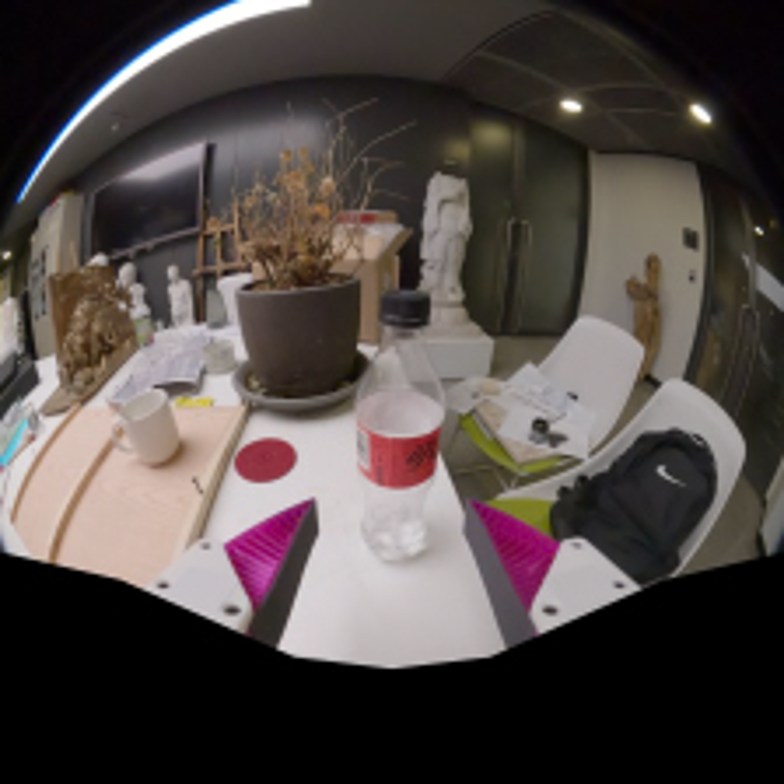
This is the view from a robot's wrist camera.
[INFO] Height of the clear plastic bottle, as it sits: 23.8 centimetres
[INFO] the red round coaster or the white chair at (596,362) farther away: The white chair
